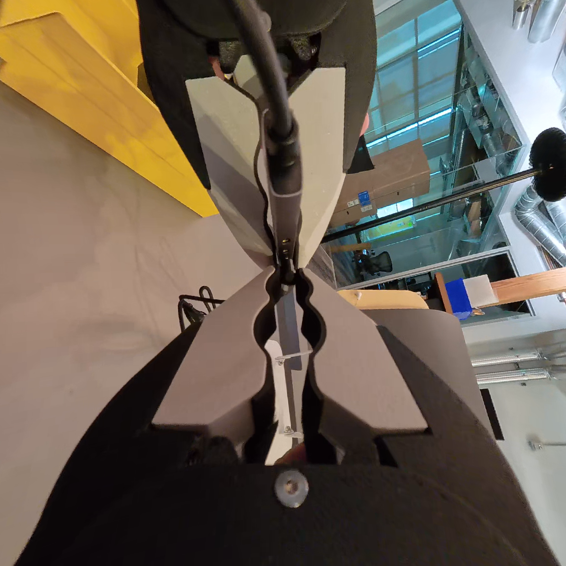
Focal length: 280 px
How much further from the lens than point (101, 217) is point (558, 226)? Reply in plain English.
Seen from the camera, point (558, 226) lies further off than point (101, 217) by about 2.62 m.
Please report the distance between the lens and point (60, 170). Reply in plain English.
In camera coordinates, point (60, 170) has a depth of 0.29 m.
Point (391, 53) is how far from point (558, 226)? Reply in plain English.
Measured point to point, point (558, 226) and point (391, 53) are 3.81 m apart.
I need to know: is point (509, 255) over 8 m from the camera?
No
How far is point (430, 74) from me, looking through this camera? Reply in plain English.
Relative to the camera, point (430, 74) sits at a depth of 5.09 m.
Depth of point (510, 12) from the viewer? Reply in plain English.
In this image, the depth of point (510, 12) is roughly 3.23 m.
